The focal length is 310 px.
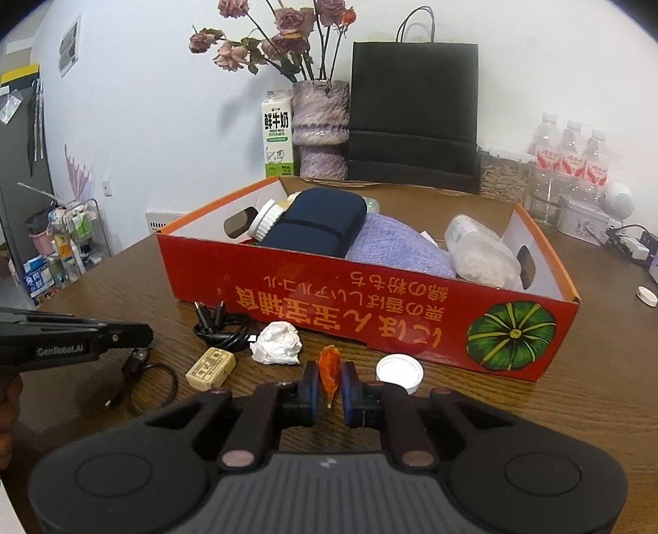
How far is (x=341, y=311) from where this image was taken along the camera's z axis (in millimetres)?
203

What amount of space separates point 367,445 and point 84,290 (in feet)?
1.255

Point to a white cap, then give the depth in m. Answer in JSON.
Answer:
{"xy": [399, 371], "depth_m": 0.187}

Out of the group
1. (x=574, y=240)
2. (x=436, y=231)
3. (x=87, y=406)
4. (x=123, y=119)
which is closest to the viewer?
(x=87, y=406)

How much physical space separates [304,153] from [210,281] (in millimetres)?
496

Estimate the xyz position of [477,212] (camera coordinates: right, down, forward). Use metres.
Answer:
(0.182, -0.104, 0.336)

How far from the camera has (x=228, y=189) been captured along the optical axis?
0.903 meters

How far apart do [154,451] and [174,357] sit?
0.593 ft

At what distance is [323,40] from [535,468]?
25.92 inches

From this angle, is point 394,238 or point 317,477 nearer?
point 317,477

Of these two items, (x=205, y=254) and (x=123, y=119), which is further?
(x=123, y=119)

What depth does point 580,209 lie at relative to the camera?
0.403 metres

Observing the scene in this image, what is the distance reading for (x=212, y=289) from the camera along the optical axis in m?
0.242

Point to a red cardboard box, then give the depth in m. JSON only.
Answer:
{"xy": [370, 304], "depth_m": 0.191}

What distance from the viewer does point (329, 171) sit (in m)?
0.631

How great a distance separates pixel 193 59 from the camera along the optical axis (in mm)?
691

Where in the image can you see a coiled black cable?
(222, 333)

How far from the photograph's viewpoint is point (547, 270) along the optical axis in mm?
193

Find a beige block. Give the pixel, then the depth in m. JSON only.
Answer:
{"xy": [211, 367], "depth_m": 0.189}

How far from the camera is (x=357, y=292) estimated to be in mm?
189

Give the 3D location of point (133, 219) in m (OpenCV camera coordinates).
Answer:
(-0.958, -0.373, 1.232)
